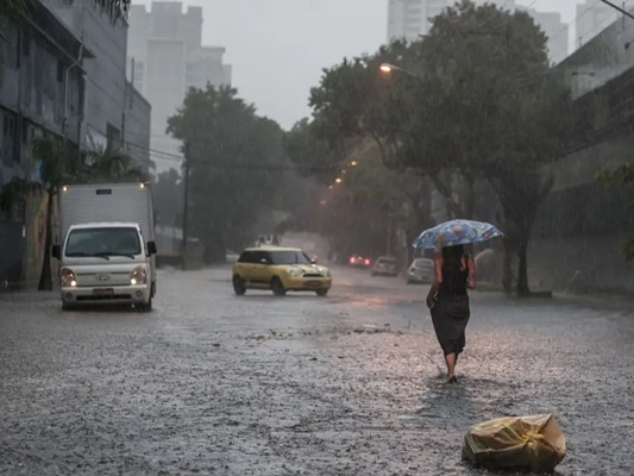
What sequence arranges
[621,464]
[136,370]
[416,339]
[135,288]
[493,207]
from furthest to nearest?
[493,207], [135,288], [416,339], [136,370], [621,464]

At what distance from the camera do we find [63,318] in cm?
2278

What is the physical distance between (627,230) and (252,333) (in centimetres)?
2380

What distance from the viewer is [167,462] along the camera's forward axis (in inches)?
298

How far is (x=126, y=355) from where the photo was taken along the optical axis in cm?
1511

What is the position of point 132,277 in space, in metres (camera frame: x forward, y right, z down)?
(24.96, -4.12, 0.89)

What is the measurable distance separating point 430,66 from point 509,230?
761 cm

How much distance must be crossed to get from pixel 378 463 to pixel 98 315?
17.1m

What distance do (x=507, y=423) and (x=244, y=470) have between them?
184cm

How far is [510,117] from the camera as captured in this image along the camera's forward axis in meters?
37.4

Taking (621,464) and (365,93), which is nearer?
(621,464)

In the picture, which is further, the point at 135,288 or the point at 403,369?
the point at 135,288

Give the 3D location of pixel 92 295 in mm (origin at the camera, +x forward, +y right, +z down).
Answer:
(24699, -4970, 1276)

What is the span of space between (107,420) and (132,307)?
1834cm

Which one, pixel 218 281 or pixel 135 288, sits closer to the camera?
pixel 135 288

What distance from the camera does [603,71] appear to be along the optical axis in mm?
42505

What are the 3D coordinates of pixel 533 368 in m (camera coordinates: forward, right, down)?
(14.40, 2.80, 1.68)

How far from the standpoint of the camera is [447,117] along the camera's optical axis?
37446 mm

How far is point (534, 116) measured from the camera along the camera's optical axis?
3774cm

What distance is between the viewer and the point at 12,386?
11603mm

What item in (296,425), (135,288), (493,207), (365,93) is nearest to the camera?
(296,425)

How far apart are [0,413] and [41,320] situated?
12522mm

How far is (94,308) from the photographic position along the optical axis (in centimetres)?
2656
